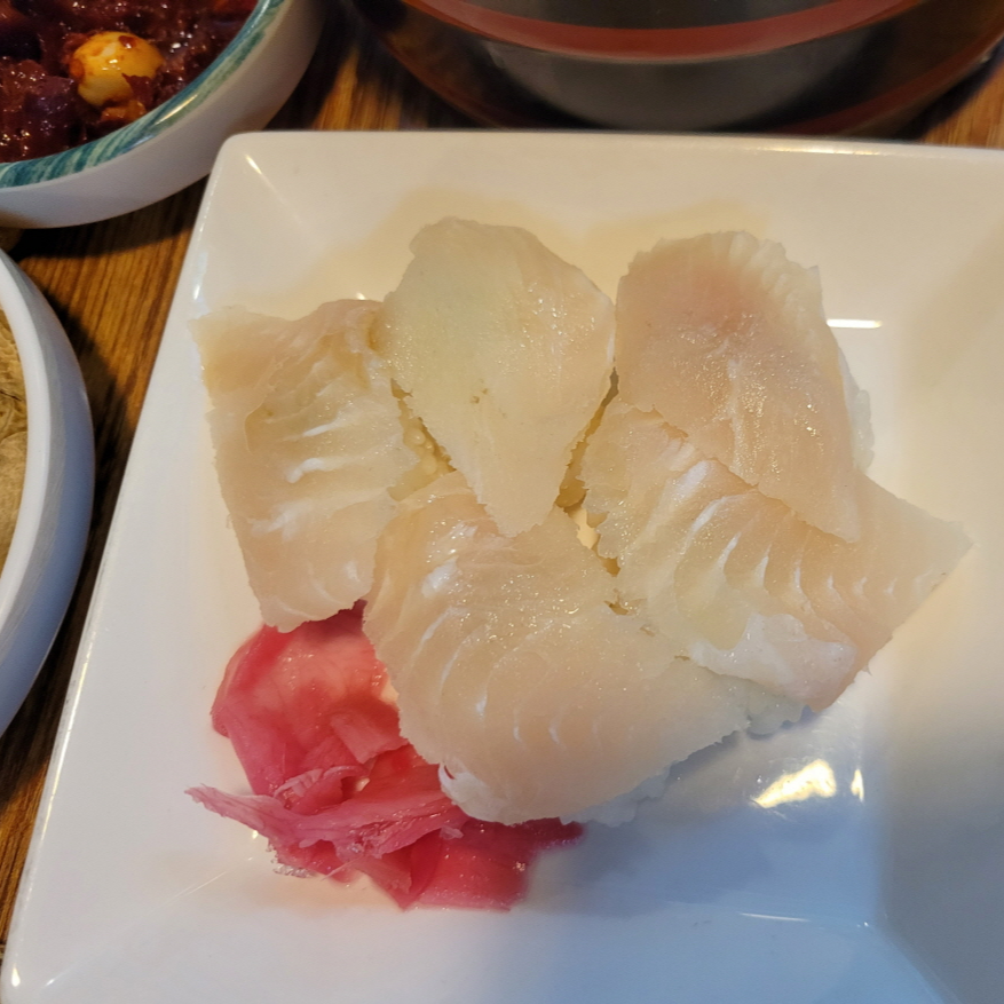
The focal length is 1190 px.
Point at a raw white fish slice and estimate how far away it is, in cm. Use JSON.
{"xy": [530, 665], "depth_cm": 23.5}
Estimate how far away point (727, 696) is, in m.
0.24
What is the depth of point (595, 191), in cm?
28.0
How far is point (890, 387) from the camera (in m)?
0.28
